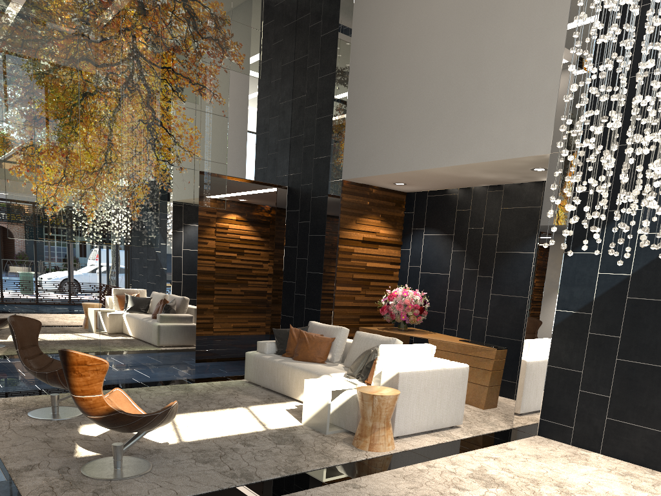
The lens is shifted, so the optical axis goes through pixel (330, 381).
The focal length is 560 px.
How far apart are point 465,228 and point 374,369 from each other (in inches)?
135

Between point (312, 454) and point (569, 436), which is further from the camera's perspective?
point (569, 436)

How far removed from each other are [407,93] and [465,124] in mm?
1076

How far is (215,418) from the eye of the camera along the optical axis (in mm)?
5548

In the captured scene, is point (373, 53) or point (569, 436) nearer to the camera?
point (569, 436)

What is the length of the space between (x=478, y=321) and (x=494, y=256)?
0.91 metres

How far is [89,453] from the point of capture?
436cm

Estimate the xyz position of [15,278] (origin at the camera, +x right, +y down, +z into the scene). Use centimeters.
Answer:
(-386, -126, 682)

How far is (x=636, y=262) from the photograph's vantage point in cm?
491

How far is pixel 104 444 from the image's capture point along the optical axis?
4.59 meters

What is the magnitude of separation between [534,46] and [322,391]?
400 centimetres

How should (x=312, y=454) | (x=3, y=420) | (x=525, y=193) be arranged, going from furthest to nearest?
(x=525, y=193)
(x=3, y=420)
(x=312, y=454)

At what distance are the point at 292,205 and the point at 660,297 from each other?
575 centimetres

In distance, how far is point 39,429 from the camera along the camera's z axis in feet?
15.9

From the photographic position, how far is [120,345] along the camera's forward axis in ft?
25.5

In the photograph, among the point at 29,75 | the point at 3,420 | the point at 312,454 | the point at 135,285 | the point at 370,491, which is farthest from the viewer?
the point at 135,285

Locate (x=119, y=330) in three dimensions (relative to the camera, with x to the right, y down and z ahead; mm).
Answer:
(-2924, -713, 7723)

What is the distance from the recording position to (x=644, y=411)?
16.2 feet

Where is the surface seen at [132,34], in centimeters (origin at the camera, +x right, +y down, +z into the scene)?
(-222, -390, 625)

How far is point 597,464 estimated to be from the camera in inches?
195

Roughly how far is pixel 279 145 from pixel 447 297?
11.6ft

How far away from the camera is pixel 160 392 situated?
6480 mm

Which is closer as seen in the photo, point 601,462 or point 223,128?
point 601,462
